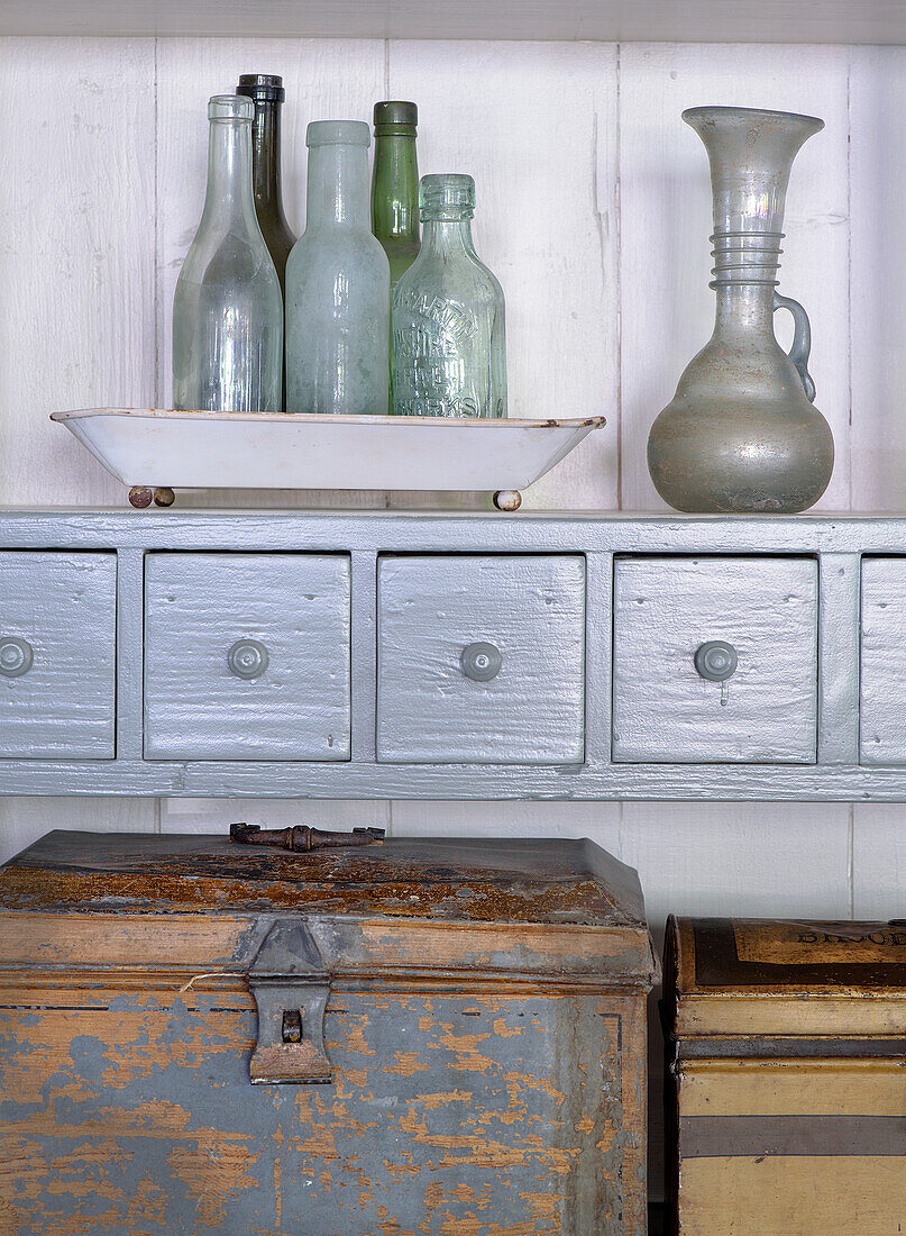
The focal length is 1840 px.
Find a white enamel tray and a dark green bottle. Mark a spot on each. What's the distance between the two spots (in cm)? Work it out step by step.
White enamel tray: pixel (318, 448), depth ≈ 135.9 cm
Dark green bottle: pixel (268, 174), depth ≈ 149.0 cm
Gap in the image plane ≈ 24.0 cm
Depth gap = 149.0 - 135.9 = 13.1 cm
Straight-line distance = √(gap in the image plane² + depth gap²) = √(24.0² + 13.1²) = 27.3 cm
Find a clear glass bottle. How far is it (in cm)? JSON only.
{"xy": [227, 284], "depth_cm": 140.5}
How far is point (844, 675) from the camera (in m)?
1.319
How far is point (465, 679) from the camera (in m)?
1.324
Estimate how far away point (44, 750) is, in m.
1.324
